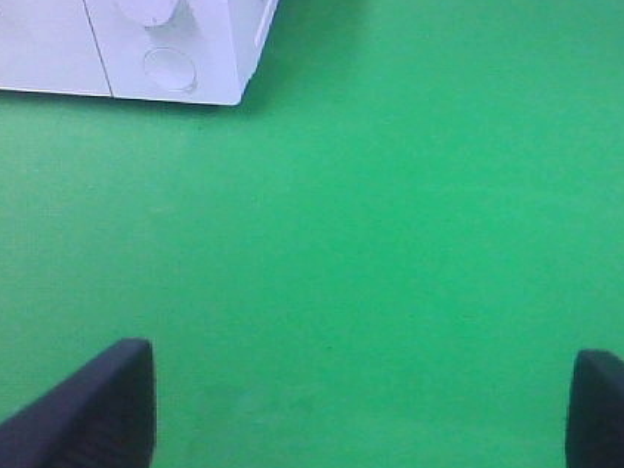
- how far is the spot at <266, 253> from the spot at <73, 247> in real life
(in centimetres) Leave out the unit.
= 11.8
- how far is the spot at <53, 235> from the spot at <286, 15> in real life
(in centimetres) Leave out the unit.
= 27.4
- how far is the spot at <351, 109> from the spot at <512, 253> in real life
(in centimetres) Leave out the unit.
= 16.8
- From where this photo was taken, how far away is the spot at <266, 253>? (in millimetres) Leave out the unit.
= 463
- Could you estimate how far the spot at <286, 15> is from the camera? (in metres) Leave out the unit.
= 0.624
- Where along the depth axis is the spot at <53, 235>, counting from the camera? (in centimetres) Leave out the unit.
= 47.7
